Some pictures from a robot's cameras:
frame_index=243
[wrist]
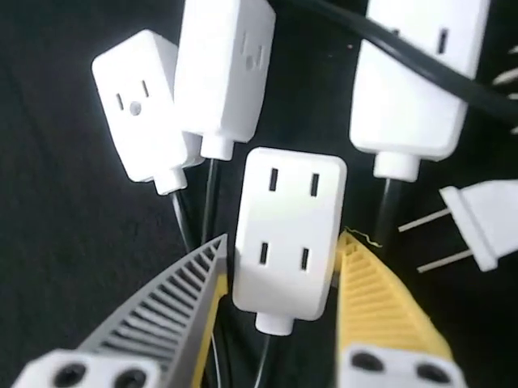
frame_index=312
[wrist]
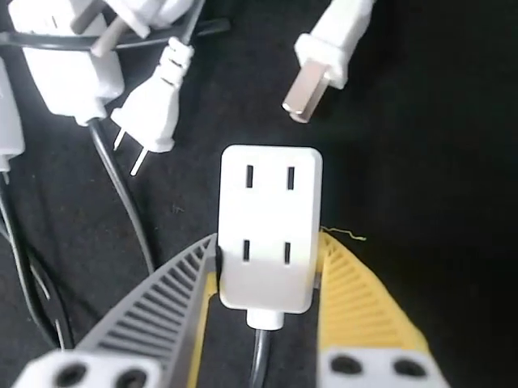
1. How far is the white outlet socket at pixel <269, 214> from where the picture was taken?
112 millimetres.
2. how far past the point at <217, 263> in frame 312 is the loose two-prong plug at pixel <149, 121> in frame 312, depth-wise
21 millimetres.
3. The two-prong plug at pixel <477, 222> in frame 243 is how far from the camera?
100 millimetres.
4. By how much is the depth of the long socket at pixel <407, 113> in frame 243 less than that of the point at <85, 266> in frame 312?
66 millimetres.
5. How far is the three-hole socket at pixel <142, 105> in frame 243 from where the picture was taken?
134 millimetres.
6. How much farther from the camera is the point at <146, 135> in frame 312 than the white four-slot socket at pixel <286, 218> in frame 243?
27 millimetres.
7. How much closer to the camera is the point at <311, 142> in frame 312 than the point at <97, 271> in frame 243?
39 millimetres.
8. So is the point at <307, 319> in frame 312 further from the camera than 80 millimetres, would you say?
Yep.
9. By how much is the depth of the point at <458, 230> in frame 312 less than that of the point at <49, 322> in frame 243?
62 millimetres.
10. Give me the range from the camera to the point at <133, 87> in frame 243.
135 millimetres.
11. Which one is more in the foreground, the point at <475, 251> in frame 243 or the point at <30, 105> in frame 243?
The point at <475, 251> in frame 243.
